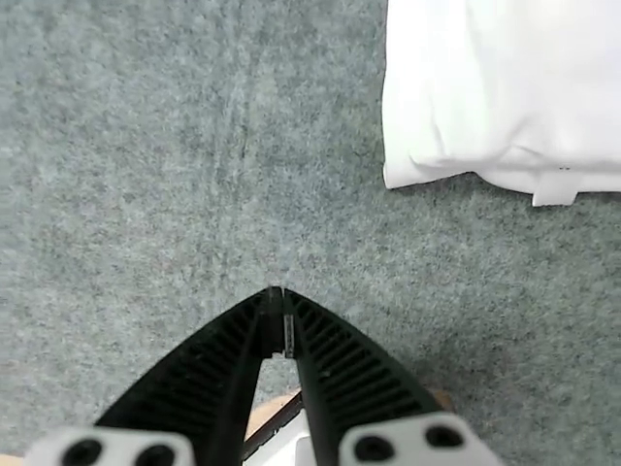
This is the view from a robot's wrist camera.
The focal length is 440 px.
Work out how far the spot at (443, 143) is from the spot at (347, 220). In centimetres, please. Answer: 5 centimetres
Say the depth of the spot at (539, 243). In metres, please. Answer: 0.18 metres
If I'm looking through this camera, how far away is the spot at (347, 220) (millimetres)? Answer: 180 millimetres
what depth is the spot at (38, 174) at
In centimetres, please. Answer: 18 centimetres
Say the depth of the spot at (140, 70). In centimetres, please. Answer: 16 centimetres
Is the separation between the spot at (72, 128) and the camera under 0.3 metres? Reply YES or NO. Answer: YES
